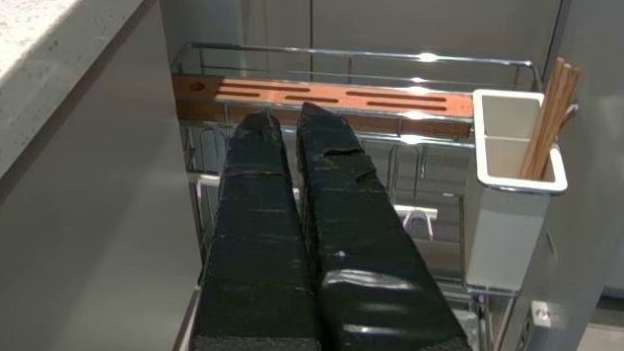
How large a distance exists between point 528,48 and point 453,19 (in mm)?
106

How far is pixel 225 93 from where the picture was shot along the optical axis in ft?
2.454

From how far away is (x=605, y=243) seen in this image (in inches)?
23.02

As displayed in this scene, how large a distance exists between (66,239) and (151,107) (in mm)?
155

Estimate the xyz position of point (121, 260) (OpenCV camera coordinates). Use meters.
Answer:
(-0.142, 0.063, 0.466)

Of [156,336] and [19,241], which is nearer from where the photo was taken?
[19,241]

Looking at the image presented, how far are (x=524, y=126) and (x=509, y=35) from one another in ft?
0.672

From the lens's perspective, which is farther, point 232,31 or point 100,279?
point 232,31

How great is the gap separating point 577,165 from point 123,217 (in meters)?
0.446

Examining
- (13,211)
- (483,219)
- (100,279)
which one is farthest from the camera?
(483,219)

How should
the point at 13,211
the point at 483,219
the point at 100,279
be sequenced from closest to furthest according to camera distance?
the point at 13,211 → the point at 100,279 → the point at 483,219

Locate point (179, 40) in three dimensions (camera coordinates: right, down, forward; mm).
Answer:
(-178, -180, 838)

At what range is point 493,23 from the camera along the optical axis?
865 millimetres

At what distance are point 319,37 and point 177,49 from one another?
204 millimetres

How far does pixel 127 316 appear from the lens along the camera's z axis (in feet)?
1.601

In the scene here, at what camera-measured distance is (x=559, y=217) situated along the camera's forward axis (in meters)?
0.706

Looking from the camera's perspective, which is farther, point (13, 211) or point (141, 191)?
point (141, 191)

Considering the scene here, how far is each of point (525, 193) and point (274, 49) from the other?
1.235ft

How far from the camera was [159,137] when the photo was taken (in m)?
0.525

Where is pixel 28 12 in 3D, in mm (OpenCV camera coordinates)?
(-147, -84, 313)

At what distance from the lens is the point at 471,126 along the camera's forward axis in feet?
2.283

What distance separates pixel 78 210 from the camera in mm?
388

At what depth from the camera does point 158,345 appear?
22.05 inches
